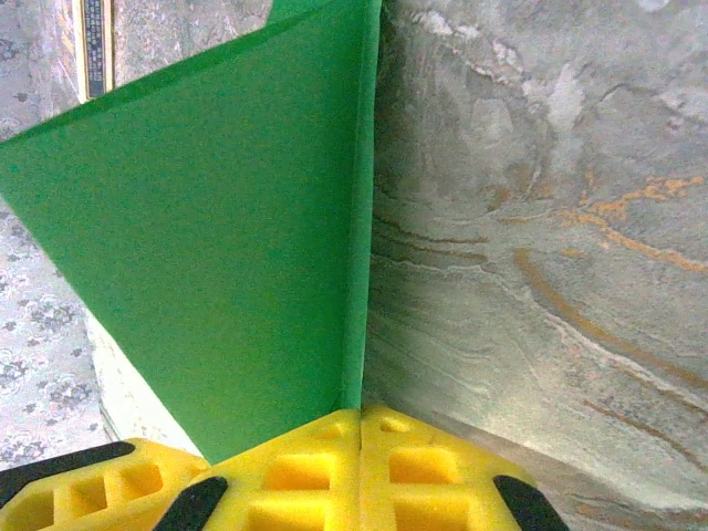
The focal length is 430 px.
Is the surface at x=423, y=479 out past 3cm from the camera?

Yes

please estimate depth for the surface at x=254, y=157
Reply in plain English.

It's roughly 8cm from the lens.

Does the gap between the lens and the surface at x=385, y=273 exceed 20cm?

No

